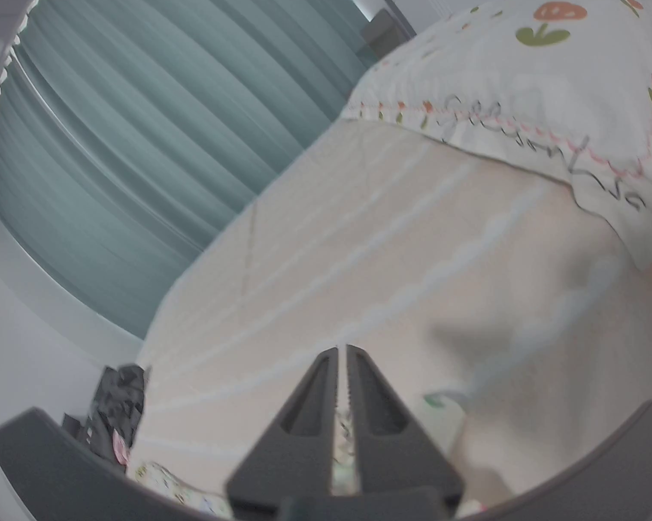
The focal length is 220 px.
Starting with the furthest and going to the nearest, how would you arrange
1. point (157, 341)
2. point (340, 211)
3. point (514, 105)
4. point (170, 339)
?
1. point (157, 341)
2. point (170, 339)
3. point (340, 211)
4. point (514, 105)

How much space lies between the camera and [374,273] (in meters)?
0.200

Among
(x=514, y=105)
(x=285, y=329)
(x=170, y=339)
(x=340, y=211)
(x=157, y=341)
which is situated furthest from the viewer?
(x=157, y=341)

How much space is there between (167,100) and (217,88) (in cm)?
29.0

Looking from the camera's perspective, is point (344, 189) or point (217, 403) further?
point (344, 189)

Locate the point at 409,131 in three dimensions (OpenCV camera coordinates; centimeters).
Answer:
(12.9, -19.7, 29.3)

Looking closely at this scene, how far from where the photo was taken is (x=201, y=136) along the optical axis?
38.83 inches

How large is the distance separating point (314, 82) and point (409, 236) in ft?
3.761

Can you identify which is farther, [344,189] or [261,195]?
[261,195]

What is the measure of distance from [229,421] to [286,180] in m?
0.662

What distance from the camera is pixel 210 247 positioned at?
1.050m

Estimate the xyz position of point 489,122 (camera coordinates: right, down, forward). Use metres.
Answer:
(0.137, -0.113, 0.136)

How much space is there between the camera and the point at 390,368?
14.0cm

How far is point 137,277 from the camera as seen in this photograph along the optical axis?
1.486 m

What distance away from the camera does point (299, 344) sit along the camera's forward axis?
0.218m

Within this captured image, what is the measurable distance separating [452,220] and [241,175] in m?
1.229

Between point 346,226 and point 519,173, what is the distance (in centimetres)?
19.8

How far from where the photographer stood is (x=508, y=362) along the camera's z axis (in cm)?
9.1

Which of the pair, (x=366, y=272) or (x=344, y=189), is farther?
(x=344, y=189)

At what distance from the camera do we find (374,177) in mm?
299

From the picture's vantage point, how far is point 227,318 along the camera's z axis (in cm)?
37.9

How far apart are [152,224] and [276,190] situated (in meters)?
1.117

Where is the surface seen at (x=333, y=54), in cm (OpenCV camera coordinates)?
(2.6, -103.4, 84.2)
